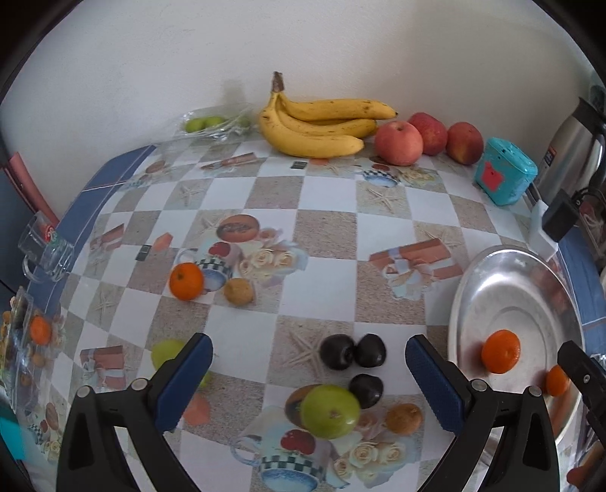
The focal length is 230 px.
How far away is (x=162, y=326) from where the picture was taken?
0.641ft

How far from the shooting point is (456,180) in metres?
0.288

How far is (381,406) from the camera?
152mm

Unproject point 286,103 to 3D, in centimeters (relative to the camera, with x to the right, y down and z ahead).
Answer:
(-3.2, -26.2, 30.7)

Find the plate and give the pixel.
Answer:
[508,276]

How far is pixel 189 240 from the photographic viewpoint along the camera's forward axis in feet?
0.819

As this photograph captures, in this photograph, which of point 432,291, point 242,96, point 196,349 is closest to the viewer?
point 196,349

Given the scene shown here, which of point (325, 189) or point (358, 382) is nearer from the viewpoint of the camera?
point (358, 382)

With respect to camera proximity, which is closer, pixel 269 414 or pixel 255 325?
pixel 269 414

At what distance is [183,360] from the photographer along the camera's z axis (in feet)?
0.259

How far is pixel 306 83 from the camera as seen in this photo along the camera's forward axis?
33.1 cm

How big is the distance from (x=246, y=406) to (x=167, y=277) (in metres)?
0.161

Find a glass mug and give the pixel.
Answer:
[46,246]

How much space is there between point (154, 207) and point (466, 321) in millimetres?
419

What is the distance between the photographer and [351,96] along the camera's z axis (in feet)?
1.119

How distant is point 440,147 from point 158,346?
45.6 cm

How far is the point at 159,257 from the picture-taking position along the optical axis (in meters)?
0.241

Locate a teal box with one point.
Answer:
(506, 170)

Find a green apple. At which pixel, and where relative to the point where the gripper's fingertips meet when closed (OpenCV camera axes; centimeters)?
(330, 411), offset (1.4, 4.8, -1.7)

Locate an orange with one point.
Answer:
(501, 351)

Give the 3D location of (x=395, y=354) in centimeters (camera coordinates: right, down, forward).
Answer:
(7.3, 7.3, 17.4)

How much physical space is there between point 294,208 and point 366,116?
0.685 ft

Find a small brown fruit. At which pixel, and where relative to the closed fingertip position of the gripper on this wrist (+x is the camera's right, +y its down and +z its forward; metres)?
(403,417), offset (0.068, 0.071, -0.003)
